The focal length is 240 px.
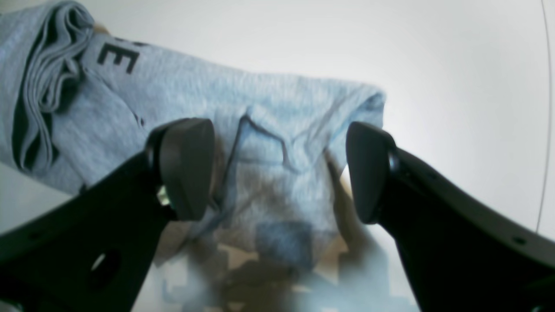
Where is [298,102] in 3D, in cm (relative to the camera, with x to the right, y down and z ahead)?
(1.5, -4.2, 18.4)

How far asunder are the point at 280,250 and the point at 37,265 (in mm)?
150

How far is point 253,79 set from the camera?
192 millimetres

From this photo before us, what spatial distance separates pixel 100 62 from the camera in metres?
0.212

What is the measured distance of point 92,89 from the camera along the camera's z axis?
0.210 metres

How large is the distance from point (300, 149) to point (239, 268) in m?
0.104

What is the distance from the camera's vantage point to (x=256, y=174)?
0.184m

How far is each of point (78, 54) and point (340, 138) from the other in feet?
0.799

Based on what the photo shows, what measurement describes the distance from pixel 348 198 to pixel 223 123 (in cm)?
11.2

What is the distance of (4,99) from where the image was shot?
19.0cm

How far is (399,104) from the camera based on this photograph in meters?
0.178

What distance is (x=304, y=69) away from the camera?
191mm

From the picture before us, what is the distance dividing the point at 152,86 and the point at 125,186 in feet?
0.532

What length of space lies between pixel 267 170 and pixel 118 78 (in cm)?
15.6

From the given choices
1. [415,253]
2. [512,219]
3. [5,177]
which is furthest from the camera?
[5,177]

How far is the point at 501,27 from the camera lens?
17.3cm

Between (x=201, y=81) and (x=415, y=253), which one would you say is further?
(x=201, y=81)

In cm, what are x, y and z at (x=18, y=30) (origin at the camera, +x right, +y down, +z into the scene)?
(-21.6, -10.5, 19.2)

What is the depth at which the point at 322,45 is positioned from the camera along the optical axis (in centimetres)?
19.1

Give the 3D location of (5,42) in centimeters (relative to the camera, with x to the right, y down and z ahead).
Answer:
(-22.6, -9.4, 19.1)

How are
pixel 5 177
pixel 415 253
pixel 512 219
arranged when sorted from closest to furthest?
1. pixel 415 253
2. pixel 512 219
3. pixel 5 177

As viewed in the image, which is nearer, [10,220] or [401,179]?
[401,179]

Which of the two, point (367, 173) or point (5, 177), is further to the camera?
point (5, 177)
